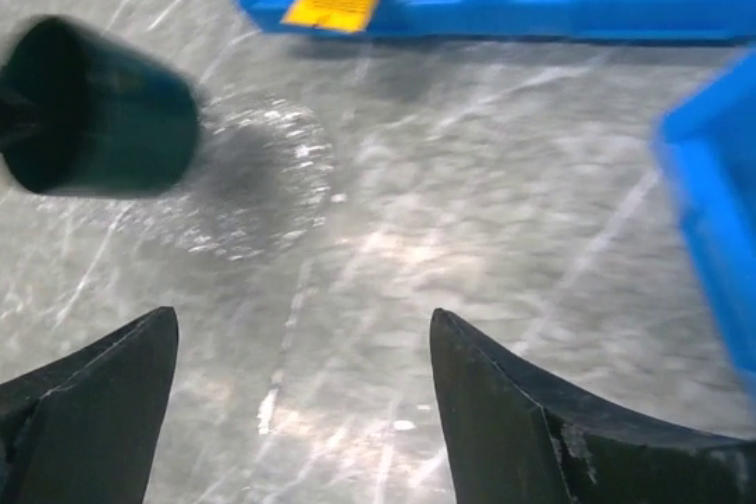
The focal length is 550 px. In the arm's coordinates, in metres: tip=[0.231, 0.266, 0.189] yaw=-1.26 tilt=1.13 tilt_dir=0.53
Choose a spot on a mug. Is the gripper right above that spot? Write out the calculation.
Mug: at (102, 112)
Where the gripper would land: (447, 347)
Error right in the image ≈ -0.125 m
Error up in the image ≈ 0.106 m
Image right, in the arm's axes = (cos(yaw), sin(yaw)) = (cos(-1.26), sin(-1.26)) = (0.306, -0.952)
Image up, in the arm's axes = (-sin(yaw), cos(yaw)) = (0.952, 0.306)
Move = error right × image right + error up × image up = -0.125 × (0.306, -0.952) + 0.106 × (0.952, 0.306) = (0.063, 0.151) m
New position = tip + move = (0.231, 0.266) + (0.063, 0.151) = (0.294, 0.417) m
Length of the move = √(0.063² + 0.151²) = 0.164 m
Lined up (within 0.02 m)? 0.164 ≥ 0.02, so no
